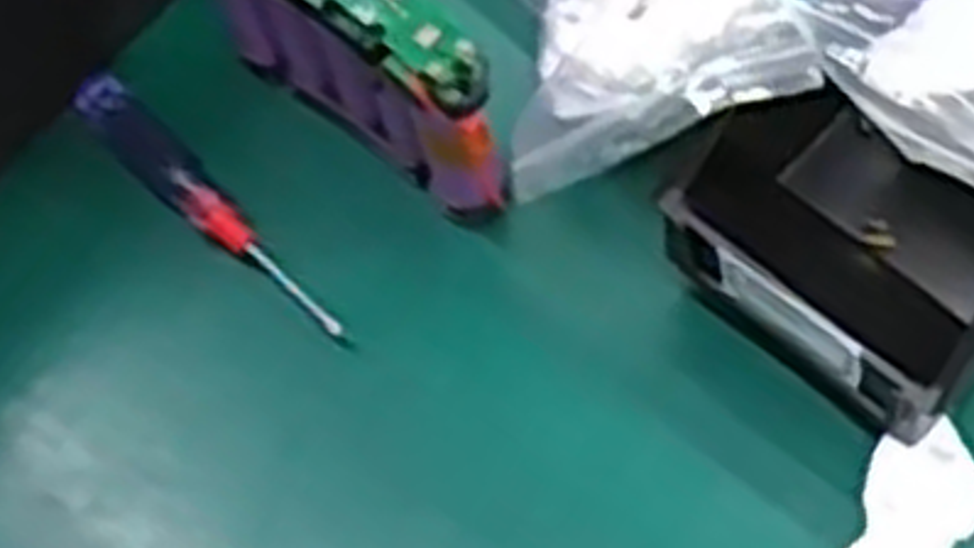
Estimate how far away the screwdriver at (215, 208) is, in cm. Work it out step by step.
Opposite edges: (84, 86), (346, 347)
Actual size across the line of sight ≈ 11.6 cm
Size in the image = √((346 - 84)² + (347 - 86)²) = 370 px
Focal length ≈ 1850 px
Distance = focal length · actual size / size in the image = 1850 · 11.6 / 370 = 58.0 cm
